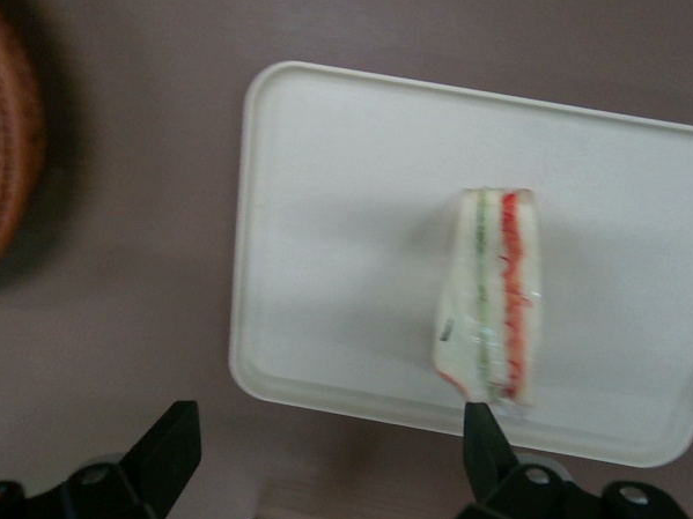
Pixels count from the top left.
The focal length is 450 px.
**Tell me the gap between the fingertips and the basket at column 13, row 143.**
270 mm.

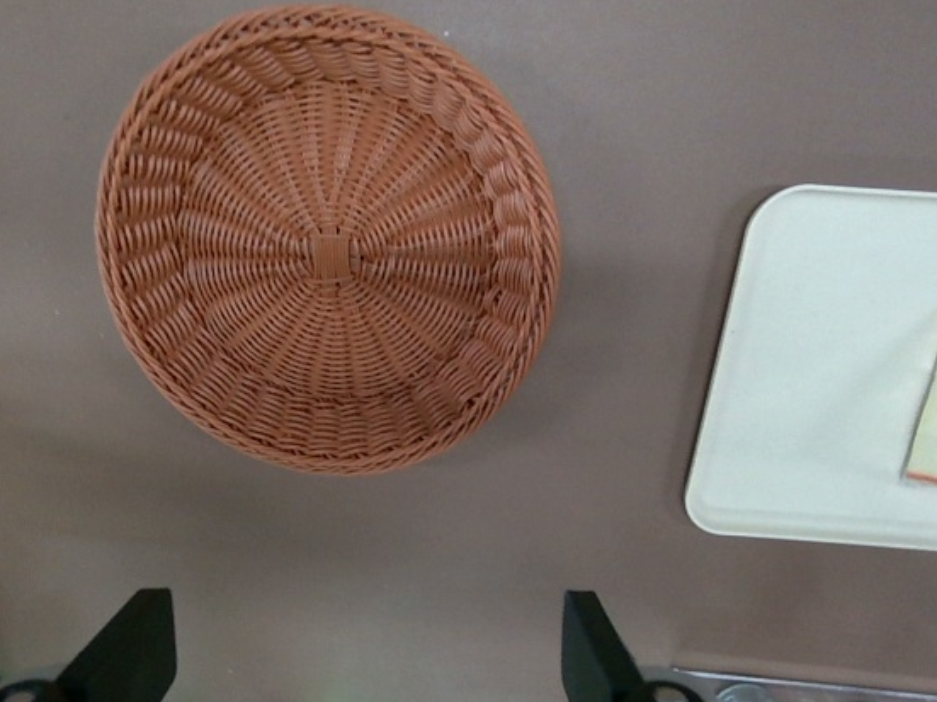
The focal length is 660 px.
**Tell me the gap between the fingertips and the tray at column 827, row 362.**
440 mm.

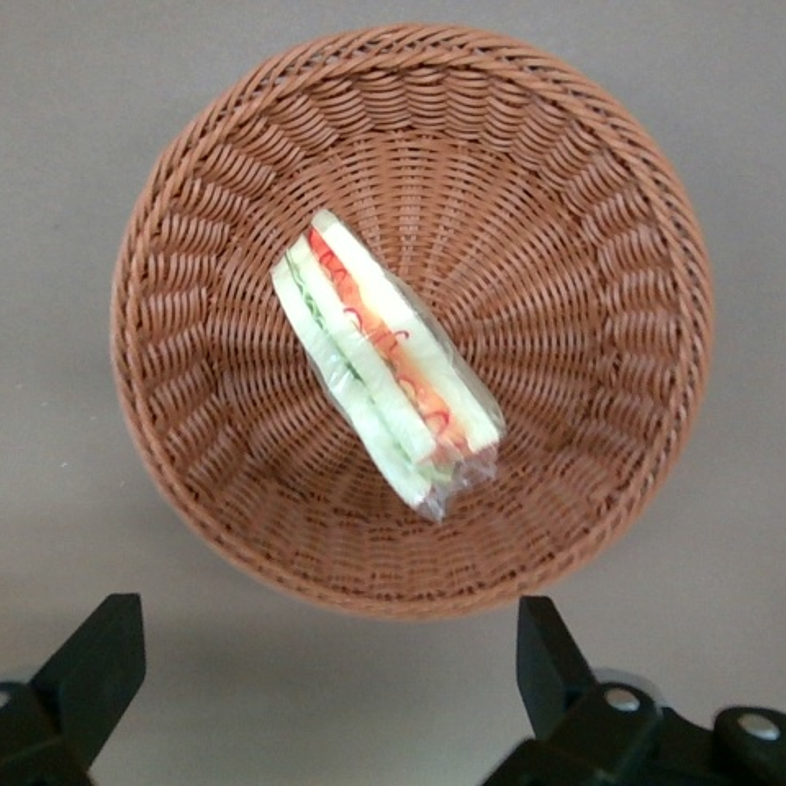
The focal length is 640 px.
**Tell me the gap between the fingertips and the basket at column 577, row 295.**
238 mm.

